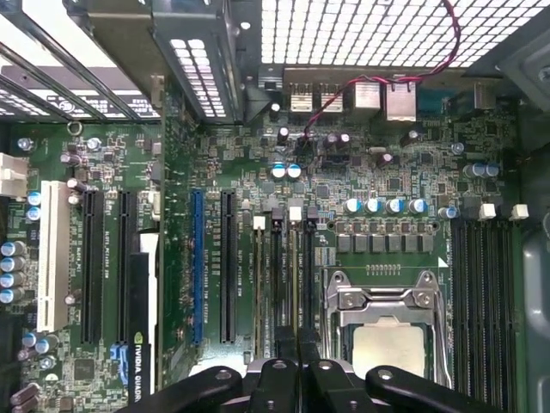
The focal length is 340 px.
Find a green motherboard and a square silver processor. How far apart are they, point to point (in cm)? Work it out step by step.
Green motherboard: pixel (215, 173), depth ≈ 21.2 cm
Square silver processor: pixel (388, 348), depth ≈ 20.2 cm
Gap across the image ≈ 14.9 cm
Depth gap = 21.2 - 20.2 = 1.0 cm
Straight-line distance = √(gap across the image² + depth gap²) = √(14.9² + 1.0²) = 14.9 cm
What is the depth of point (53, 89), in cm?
16.1
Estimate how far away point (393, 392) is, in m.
0.10
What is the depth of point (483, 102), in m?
0.19
